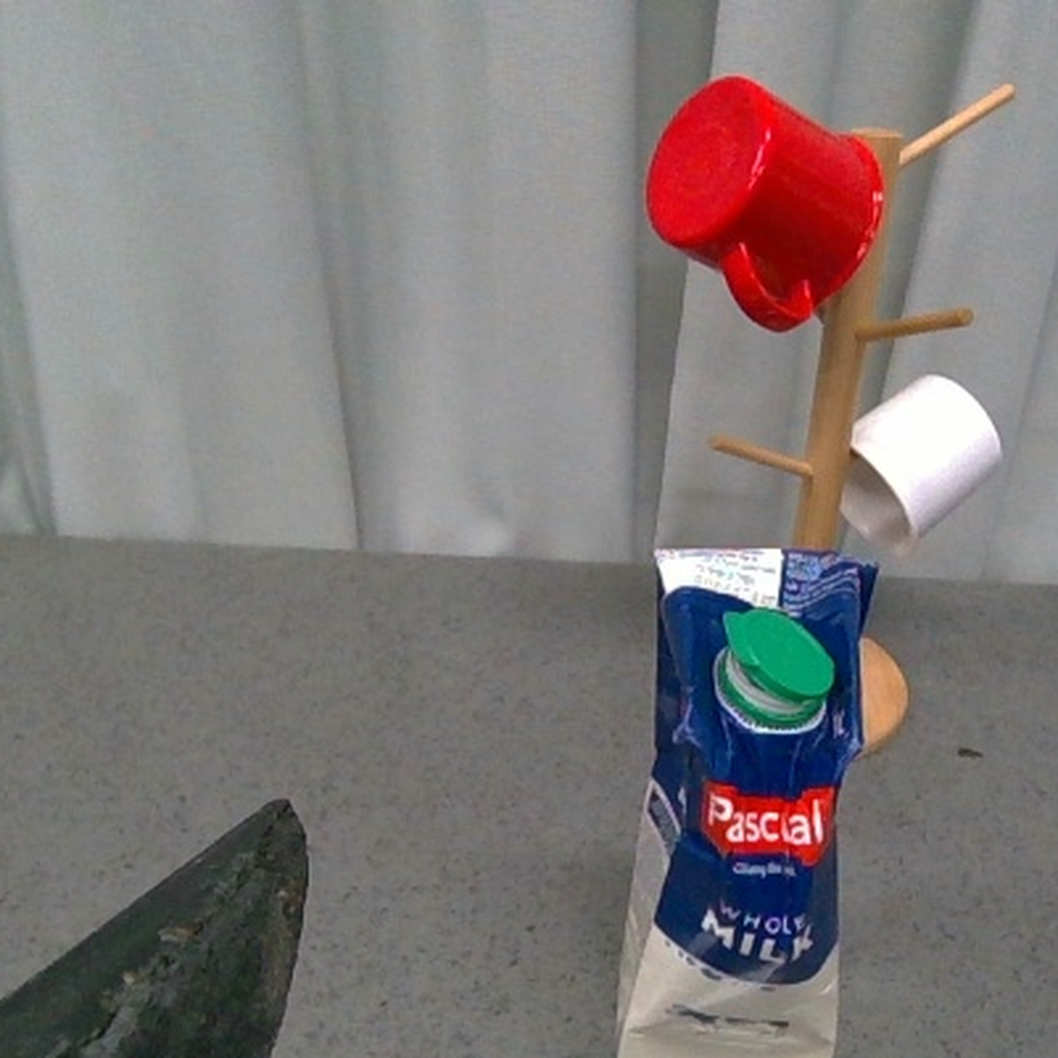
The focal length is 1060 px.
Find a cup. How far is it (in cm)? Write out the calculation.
Pixel: (766, 196)
Endpoints: (678, 114), (854, 273)
Span in the image = sqrt((854 - 678)**2 + (273 - 114)**2) = 237 px
Physical span ~ 9.3 cm
Distance = focal length * physical span / span in the image = 1060 * 9.3 / 237 = 41.6 cm
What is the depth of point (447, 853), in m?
0.481
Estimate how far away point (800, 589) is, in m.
0.305
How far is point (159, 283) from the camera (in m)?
0.612
